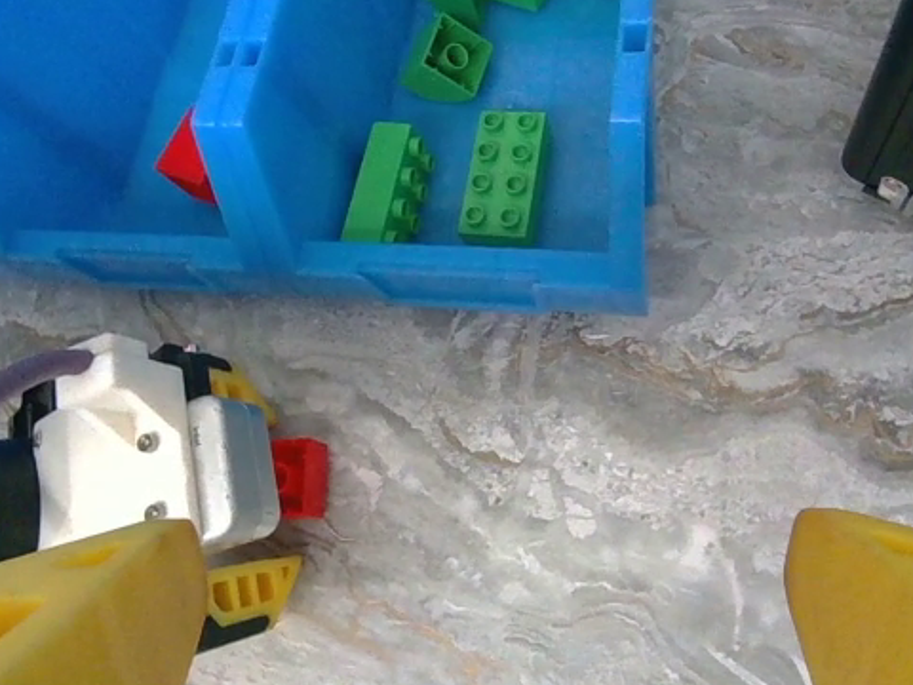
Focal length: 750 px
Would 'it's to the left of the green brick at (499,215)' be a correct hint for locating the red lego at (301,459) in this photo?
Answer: yes
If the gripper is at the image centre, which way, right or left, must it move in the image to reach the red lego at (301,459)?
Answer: left
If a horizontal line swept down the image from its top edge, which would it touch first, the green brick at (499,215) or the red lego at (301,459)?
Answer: the green brick
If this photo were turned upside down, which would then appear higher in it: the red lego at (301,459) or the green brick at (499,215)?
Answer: the red lego
